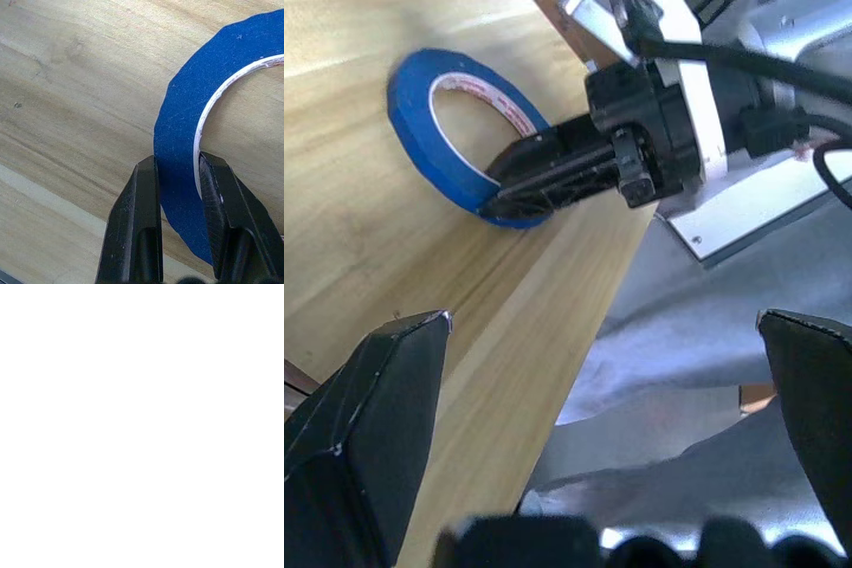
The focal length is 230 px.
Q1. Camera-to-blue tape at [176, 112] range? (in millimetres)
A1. roughly 97 millimeters

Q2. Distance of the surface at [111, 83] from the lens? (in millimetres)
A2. roughly 113 millimeters

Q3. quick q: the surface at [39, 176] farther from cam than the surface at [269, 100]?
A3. yes

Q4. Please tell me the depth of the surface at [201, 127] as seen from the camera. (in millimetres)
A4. roughly 94 millimeters

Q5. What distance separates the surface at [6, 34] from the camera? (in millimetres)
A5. roughly 121 millimeters

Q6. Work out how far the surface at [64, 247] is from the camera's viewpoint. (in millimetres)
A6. roughly 128 millimeters

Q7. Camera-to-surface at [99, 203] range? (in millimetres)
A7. roughly 121 millimeters

